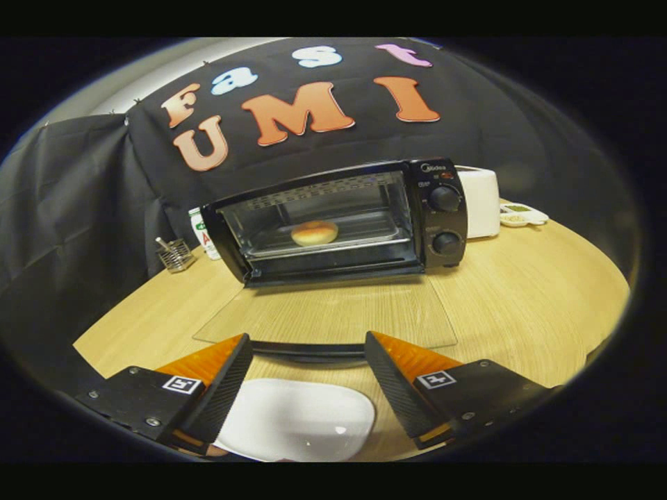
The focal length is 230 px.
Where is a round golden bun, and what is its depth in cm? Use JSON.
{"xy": [314, 232], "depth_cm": 32.4}
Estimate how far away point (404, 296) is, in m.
0.25
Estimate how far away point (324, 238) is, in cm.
31.7
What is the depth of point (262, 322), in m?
0.29
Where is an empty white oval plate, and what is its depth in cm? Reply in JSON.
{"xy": [300, 420], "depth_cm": 13.8}
